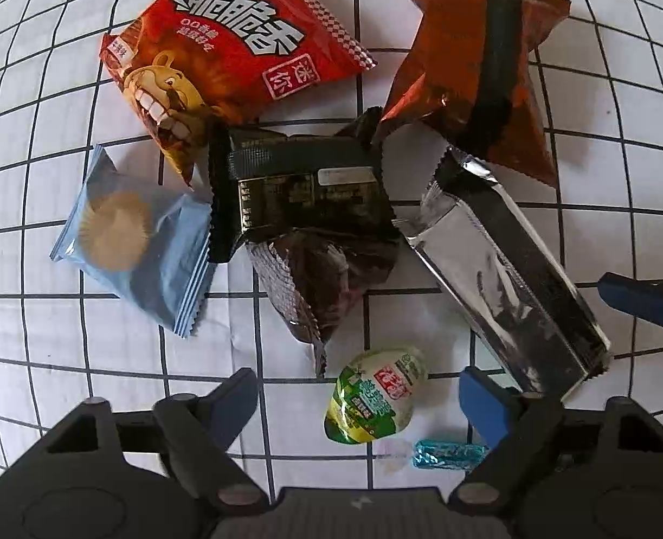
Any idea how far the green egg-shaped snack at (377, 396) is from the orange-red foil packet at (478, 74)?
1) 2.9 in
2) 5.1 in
2

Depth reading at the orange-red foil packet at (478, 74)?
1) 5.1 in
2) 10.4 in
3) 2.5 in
1

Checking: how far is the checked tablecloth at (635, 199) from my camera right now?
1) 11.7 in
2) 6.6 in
2

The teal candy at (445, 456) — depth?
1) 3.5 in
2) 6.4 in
2

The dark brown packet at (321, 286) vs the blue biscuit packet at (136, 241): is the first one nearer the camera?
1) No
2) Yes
2

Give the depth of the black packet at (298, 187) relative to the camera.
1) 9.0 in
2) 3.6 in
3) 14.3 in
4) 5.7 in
4

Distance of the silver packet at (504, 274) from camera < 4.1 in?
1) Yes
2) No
2

